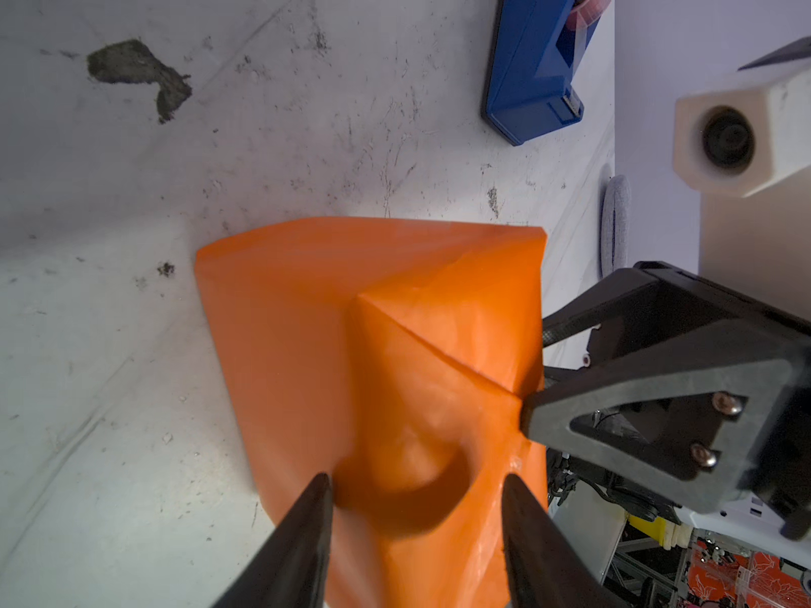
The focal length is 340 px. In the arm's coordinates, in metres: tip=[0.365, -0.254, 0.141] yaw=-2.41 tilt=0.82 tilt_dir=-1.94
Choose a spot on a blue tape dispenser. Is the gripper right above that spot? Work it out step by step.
Blue tape dispenser: pixel (532, 69)
Going straight down, the gripper lands at: (417, 498)
Error right in the image ~ 0.197 m
Error up in the image ~ 0.193 m
Image right, in the arm's axes = (cos(yaw), sin(yaw)) = (cos(-2.41), sin(-2.41)) = (-0.744, -0.668)
Image up, in the arm's axes = (-sin(yaw), cos(yaw)) = (0.668, -0.744)
Move = error right * image right + error up * image up = 0.197 * (-0.744, -0.668) + 0.193 * (0.668, -0.744) = (-0.018, -0.275) m
New position = tip + move = (0.365, -0.254) + (-0.018, -0.275) = (0.347, -0.529) m
Distance to move = sqrt((-0.018)**2 + (-0.275)**2) = 0.276 m
Lined up (within 0.02 m)? 0.276 >= 0.02, so no
